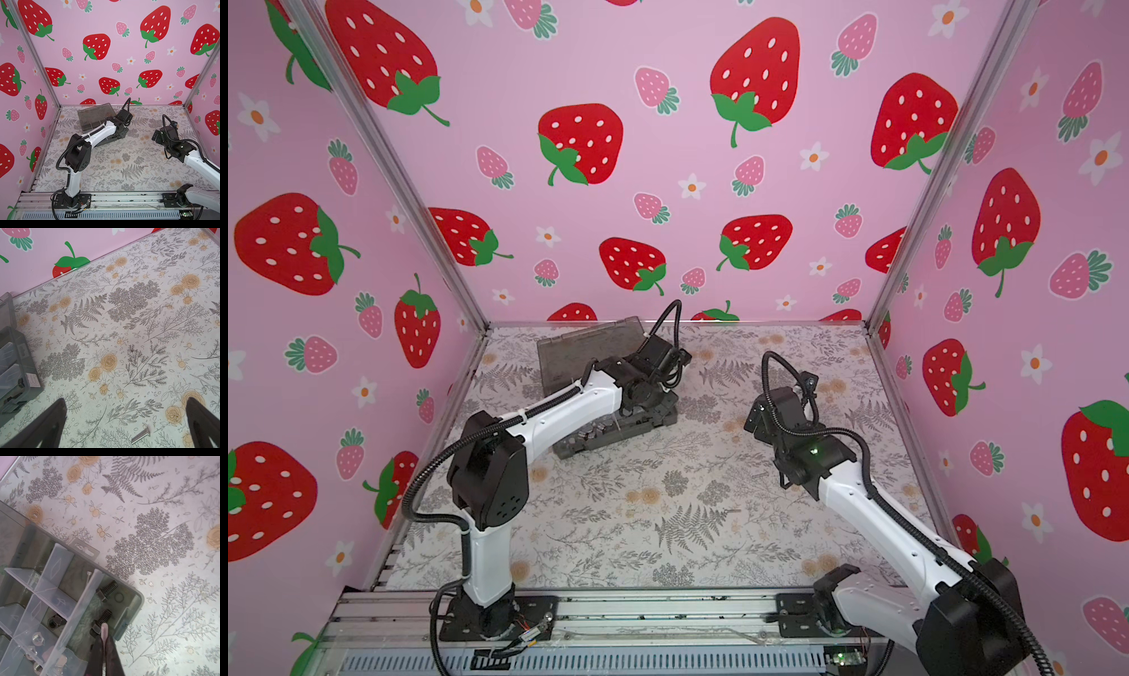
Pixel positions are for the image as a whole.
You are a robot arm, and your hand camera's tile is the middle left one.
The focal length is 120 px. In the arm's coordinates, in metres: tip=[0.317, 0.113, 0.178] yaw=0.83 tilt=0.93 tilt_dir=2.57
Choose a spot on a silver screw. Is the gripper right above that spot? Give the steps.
Silver screw: pixel (141, 437)
Spot straight below the gripper: (145, 402)
Gap right in the picture ≈ -0.012 m
Gap up in the picture ≈ -0.053 m
Picture right, in the arm's axes = (cos(yaw), sin(yaw)) = (cos(0.83), sin(0.83)) = (0.675, 0.738)
Picture up, in the arm's axes = (-sin(yaw), cos(yaw)) = (-0.738, 0.675)
Move = gap right · picture right + gap up · picture up = -0.012 · (0.675, 0.738) + (-0.053) · (-0.738, 0.675) = (0.031, -0.045) m
Goal = tip + move = (0.317, 0.113) + (0.031, -0.045) = (0.348, 0.068) m
Length of the move = √(0.031² + (-0.045)²) = 0.055 m
Lined up (within 0.02 m)? 0.055 ≥ 0.02, so no
